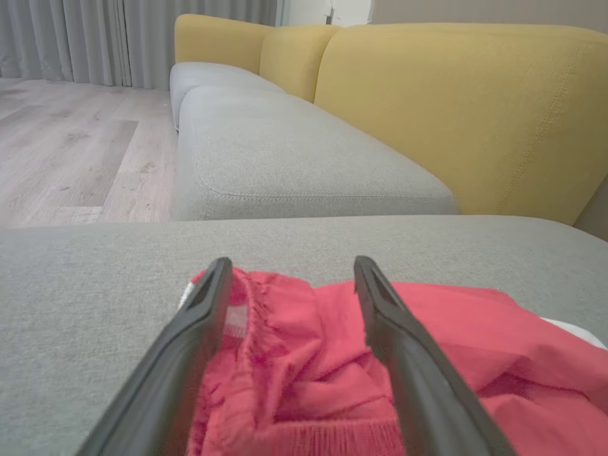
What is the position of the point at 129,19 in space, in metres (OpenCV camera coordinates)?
(-1.579, -1.891, 2.756)

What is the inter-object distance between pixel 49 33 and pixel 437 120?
346.6cm

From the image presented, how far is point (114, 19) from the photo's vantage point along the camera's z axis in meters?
2.71

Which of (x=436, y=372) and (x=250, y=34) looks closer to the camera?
(x=436, y=372)

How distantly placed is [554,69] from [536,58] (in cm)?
4.3

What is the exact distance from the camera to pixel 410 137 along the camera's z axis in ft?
2.90

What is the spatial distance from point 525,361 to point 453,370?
0.12 m

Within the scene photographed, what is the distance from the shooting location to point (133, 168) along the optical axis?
1307 mm

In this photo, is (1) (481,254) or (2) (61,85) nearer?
(1) (481,254)

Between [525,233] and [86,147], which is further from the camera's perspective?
[86,147]

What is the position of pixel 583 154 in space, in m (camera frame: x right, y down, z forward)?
(0.560, -0.148, 0.626)

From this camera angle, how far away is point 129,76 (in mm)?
2962

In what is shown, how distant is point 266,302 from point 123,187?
47.16 inches

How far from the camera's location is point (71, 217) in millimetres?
917

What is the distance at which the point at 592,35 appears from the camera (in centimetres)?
56.2

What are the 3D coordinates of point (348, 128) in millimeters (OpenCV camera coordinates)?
(130, -289, 919)

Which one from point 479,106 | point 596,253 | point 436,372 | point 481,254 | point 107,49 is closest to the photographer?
point 436,372

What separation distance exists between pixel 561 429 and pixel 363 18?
197.4 cm

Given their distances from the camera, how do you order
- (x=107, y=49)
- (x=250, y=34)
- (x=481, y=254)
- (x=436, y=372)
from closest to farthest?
1. (x=436, y=372)
2. (x=481, y=254)
3. (x=250, y=34)
4. (x=107, y=49)

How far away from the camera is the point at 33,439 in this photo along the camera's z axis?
0.12 meters

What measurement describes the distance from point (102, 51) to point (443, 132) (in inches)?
128.62

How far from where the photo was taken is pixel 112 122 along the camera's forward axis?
1.86m

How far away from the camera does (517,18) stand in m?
0.93
